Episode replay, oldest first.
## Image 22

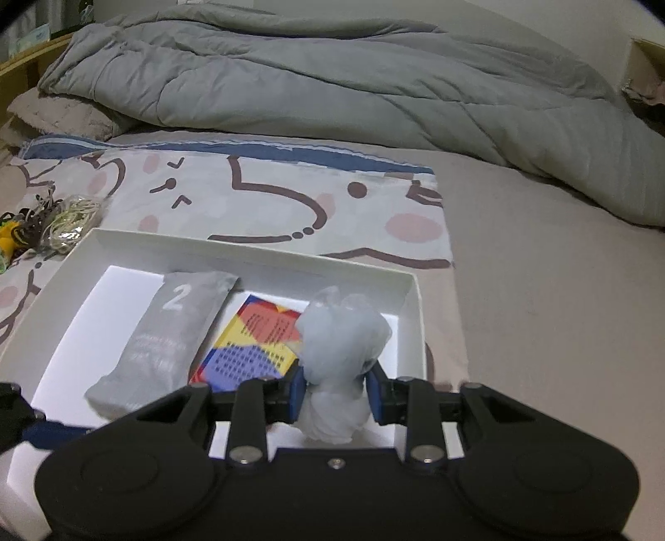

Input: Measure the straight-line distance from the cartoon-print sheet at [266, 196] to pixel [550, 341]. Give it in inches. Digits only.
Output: 14.3
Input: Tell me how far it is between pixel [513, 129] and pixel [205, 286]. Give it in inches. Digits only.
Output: 23.4
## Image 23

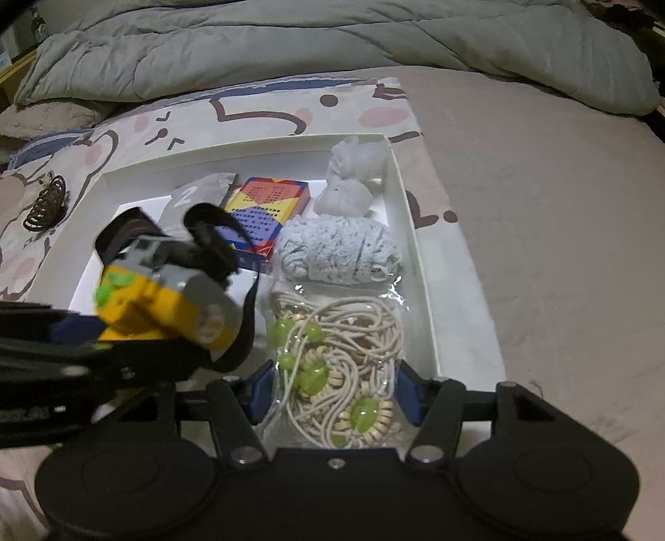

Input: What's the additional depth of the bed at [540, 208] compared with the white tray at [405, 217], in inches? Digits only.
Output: 3.2
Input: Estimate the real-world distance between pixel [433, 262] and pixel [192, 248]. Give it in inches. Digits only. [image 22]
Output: 8.8
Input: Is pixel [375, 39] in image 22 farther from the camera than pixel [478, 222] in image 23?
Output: yes
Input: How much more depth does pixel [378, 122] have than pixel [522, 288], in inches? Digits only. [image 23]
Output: 4.2
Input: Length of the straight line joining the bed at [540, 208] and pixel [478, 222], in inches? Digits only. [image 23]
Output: 3.6
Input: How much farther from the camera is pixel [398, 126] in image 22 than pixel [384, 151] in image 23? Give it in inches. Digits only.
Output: 10.4
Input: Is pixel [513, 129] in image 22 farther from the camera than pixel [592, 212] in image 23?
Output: yes
